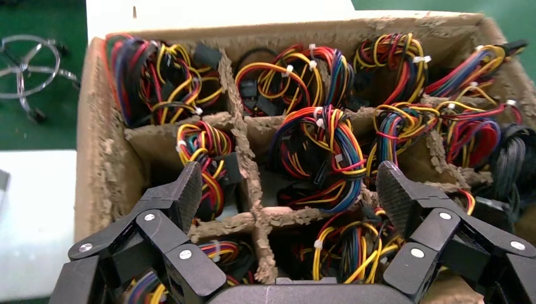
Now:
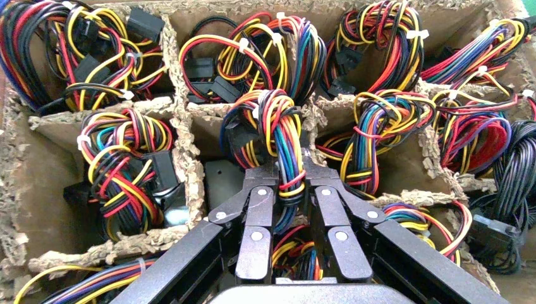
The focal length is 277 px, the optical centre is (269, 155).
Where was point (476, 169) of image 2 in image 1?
[475, 165]
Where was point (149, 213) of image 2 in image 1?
[218, 204]
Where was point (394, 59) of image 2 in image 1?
[404, 78]
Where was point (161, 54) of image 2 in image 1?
[217, 78]
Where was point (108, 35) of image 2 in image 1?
[179, 65]
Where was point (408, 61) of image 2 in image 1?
[415, 79]
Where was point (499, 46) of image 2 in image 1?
[485, 66]
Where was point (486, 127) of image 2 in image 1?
[480, 129]
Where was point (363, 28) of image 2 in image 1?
[377, 54]
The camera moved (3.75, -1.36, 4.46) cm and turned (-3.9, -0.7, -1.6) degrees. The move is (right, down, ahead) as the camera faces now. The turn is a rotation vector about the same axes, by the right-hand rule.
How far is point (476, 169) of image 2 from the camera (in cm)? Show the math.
In image 1: (475, 165)
Lens distortion: small
Corrected for the turn = (475, 165) rotated by (3.9, 0.7, 1.6) degrees = (480, 152)
Parallax in y = 152 − 169 = -17 px
Pixels from centre = 152 − 155 = -3 px
Depth = (focal length × move down − pixels from centre × move ahead) / parallax = (277 × (-1.36) − (-3) × 4.46) / (-17) = (-376.72 − (-13.38)) / (-17) = -363.34 / (-17) = 21.4 cm
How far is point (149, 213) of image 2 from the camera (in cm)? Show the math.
In image 1: (218, 204)
Lens distortion: small
Corrected for the turn = (218, 204) rotated by (3.9, 0.7, 1.6) degrees = (221, 183)
Parallax in x = 221 − 149 = 72 px
Pixels from centre = 221 − 269 = -48 px
Depth = (focal length × move right − pixels from centre × move ahead) / parallax = (277 × 3.75 − (-48) × 4.46) / 72 = (1038.75 − (-214.08)) / 72 = 1252.83 / 72 = 17.4 cm
